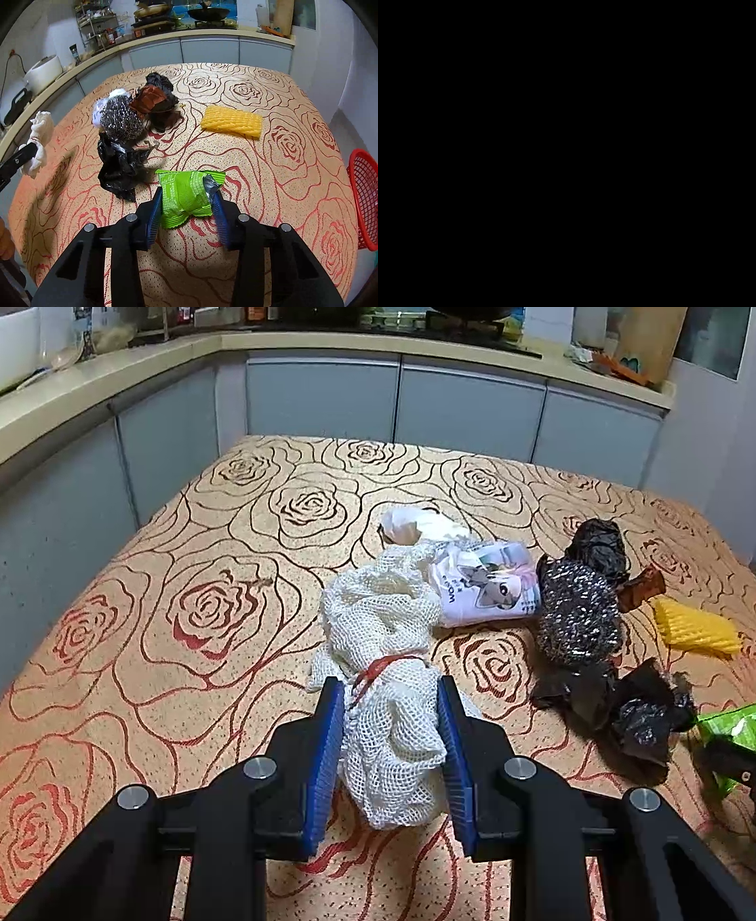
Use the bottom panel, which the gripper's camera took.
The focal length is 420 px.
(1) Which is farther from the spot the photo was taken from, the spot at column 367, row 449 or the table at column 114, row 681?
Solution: the spot at column 367, row 449
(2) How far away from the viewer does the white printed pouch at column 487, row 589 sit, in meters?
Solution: 0.241 meters
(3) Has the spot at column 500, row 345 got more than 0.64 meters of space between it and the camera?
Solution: yes
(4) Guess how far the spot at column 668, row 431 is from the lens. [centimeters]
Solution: 86.0 centimeters
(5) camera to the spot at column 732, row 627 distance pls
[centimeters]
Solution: 25.0 centimeters
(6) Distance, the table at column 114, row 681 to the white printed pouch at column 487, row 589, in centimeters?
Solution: 22.4 centimeters
